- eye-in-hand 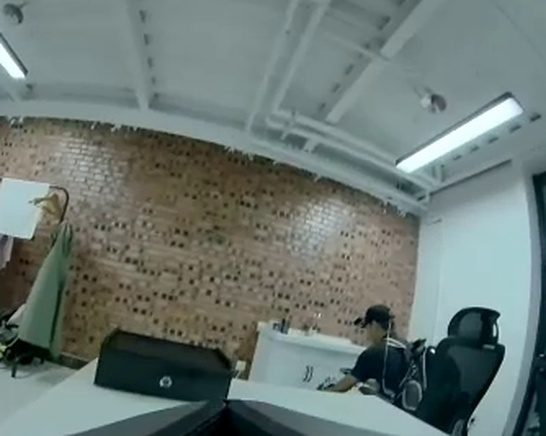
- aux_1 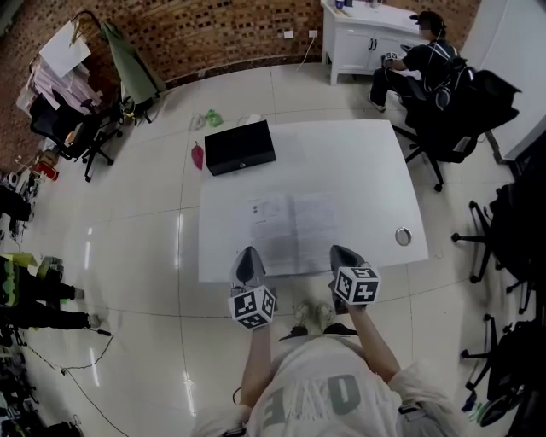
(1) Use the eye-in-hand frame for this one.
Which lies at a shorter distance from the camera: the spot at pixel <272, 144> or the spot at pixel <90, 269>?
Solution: the spot at pixel <90, 269>
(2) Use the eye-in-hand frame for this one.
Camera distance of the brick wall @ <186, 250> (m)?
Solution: roughly 2.09 meters
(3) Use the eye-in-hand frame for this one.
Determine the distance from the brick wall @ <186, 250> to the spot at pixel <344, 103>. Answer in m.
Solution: roughly 1.86 meters
